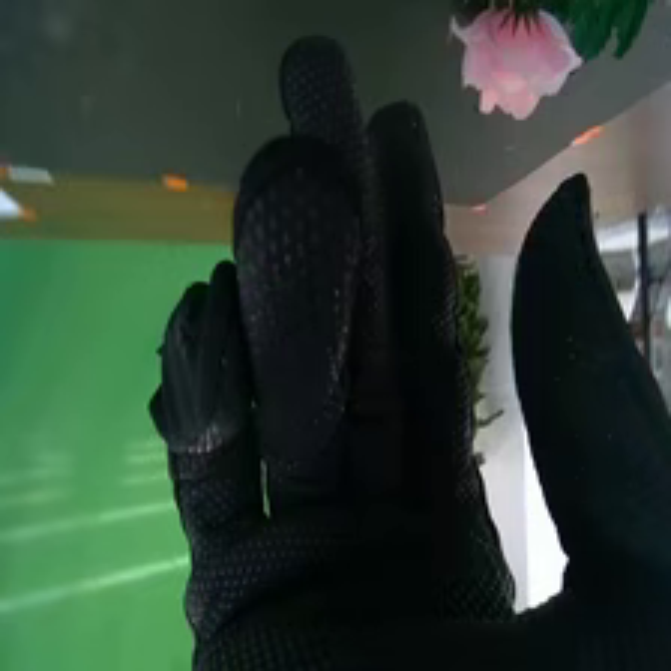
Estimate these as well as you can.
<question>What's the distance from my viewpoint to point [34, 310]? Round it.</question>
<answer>I'd estimate 103 cm.</answer>
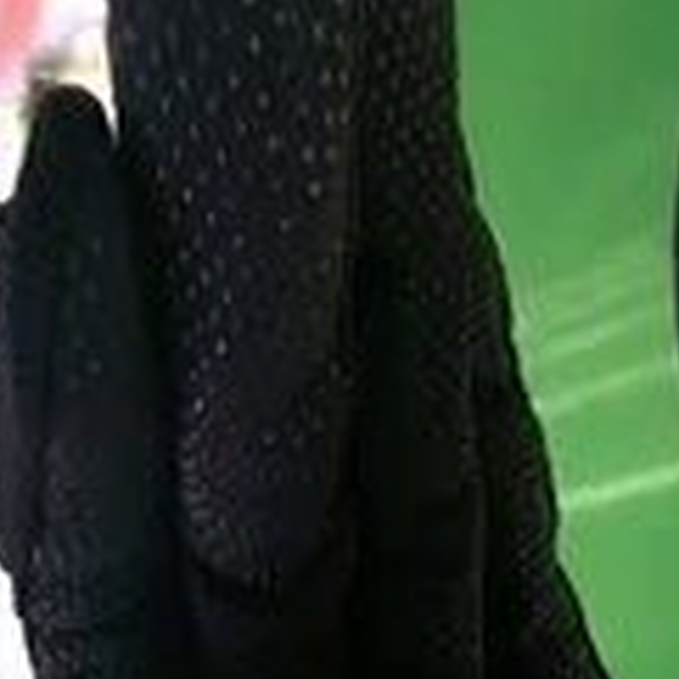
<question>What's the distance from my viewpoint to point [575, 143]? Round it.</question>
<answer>I'd estimate 116 cm.</answer>
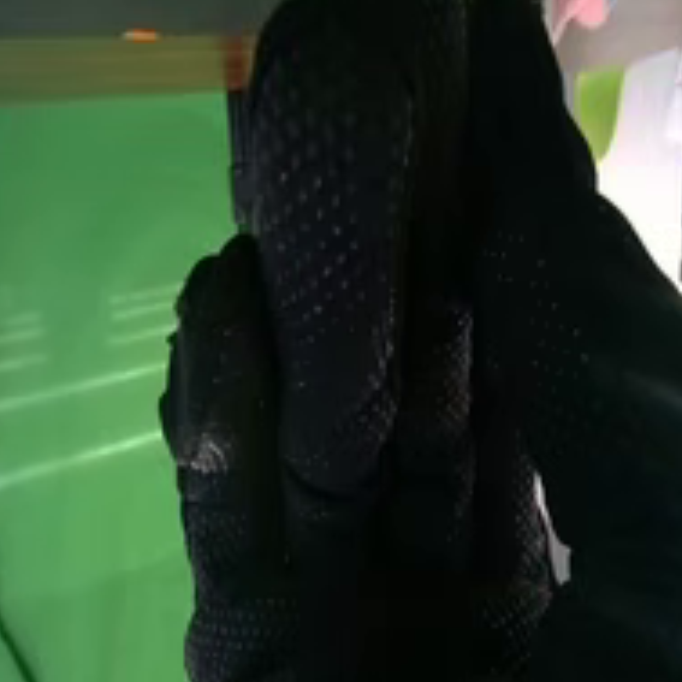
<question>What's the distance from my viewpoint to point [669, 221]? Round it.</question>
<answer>I'd estimate 251 cm.</answer>
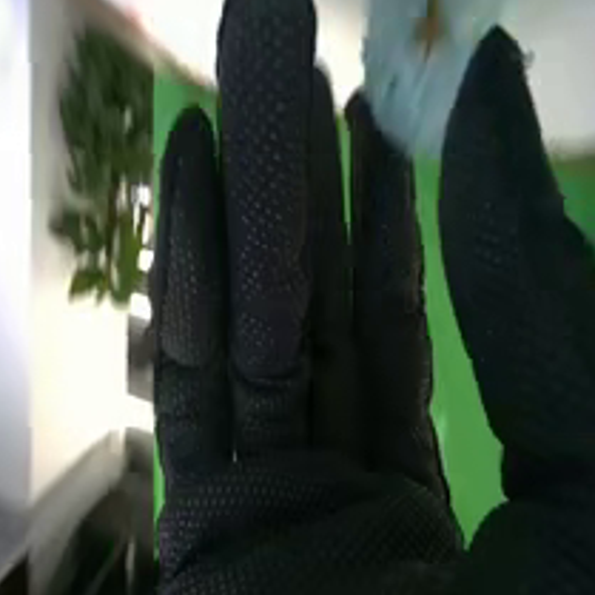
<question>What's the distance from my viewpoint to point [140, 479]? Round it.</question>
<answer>I'd estimate 347 cm.</answer>
